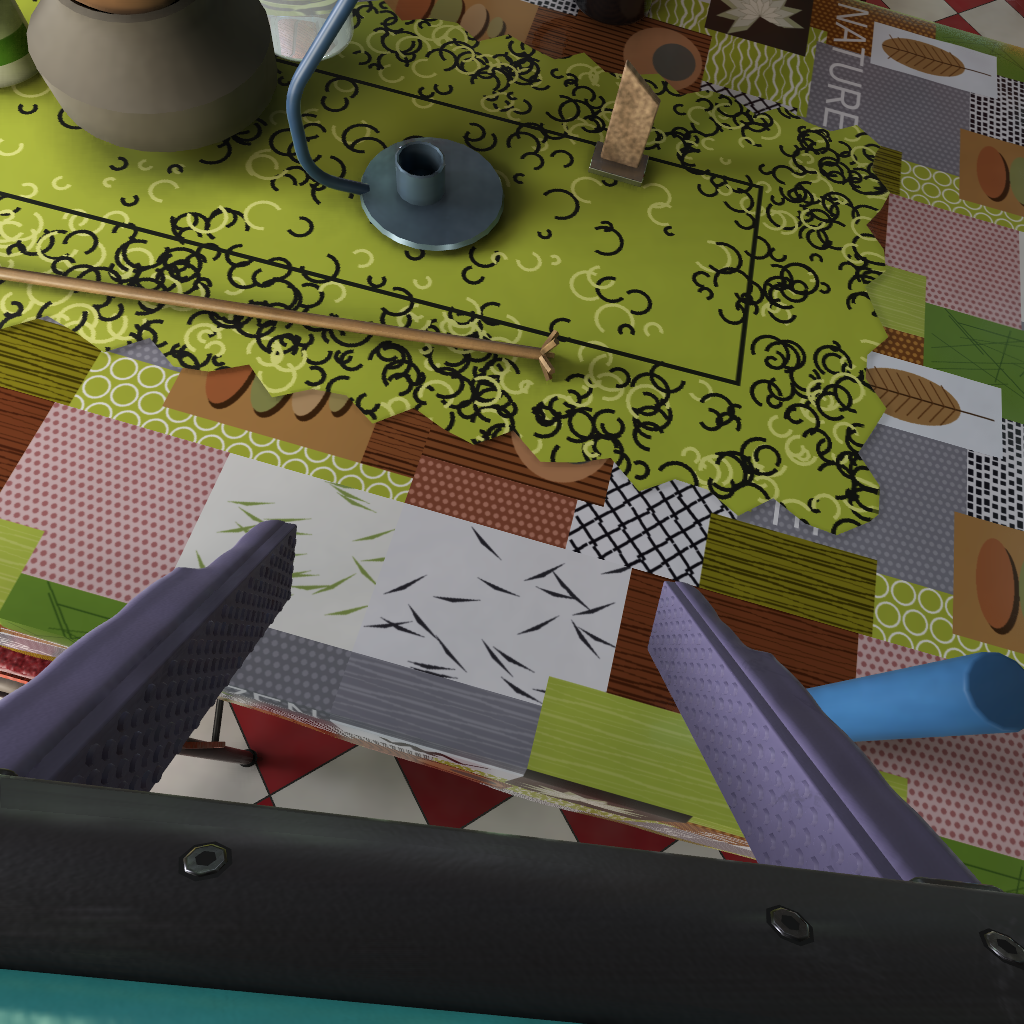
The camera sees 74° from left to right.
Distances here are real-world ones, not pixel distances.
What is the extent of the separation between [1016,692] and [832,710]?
0.316 feet

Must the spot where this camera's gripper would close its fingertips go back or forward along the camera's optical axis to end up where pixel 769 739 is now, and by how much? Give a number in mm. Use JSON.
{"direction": "back", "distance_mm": 76}

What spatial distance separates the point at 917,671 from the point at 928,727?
0.02 metres

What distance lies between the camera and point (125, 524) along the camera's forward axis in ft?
1.49

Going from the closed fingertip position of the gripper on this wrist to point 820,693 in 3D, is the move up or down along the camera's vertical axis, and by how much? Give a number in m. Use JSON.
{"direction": "down", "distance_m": 0.075}

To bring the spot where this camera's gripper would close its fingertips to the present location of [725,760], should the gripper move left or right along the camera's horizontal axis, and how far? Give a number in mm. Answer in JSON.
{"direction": "right", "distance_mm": 57}

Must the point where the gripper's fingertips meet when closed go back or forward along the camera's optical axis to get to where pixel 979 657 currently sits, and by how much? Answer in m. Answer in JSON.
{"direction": "forward", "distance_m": 0.058}

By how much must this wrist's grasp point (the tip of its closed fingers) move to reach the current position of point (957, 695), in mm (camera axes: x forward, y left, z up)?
(56, -185, -48)

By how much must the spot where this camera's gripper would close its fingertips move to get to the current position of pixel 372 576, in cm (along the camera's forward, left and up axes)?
(25.4, 8.5, -2.1)

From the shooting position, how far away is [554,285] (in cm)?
56.2

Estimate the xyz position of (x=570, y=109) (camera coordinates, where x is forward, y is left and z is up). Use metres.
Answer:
(0.637, -0.056, 0.382)

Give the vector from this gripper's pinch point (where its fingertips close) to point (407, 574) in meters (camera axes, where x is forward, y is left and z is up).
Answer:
(0.257, 0.062, -0.020)

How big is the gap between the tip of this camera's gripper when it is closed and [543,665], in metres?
0.26

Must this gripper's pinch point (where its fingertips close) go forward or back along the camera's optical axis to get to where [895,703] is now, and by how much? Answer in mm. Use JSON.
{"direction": "forward", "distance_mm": 92}

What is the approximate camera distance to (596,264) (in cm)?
57.5

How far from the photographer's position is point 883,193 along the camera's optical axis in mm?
642

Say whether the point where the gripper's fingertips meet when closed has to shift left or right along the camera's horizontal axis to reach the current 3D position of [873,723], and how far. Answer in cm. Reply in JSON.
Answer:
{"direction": "right", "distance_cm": 18.1}

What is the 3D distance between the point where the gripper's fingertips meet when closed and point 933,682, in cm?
20.3

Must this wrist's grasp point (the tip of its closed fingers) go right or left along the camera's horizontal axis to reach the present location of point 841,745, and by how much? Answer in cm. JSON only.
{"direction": "right", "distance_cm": 7.3}
